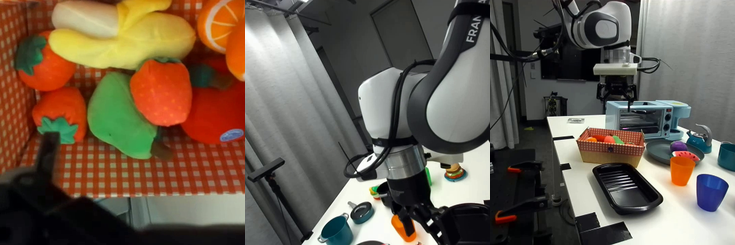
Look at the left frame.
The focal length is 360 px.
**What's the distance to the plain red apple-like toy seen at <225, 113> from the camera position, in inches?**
11.6in

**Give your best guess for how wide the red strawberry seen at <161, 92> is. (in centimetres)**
5.0cm

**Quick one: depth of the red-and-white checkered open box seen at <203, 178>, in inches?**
12.5in

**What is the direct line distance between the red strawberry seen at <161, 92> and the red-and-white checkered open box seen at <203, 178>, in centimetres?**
9.3cm

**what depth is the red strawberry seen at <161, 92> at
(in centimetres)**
28.4cm

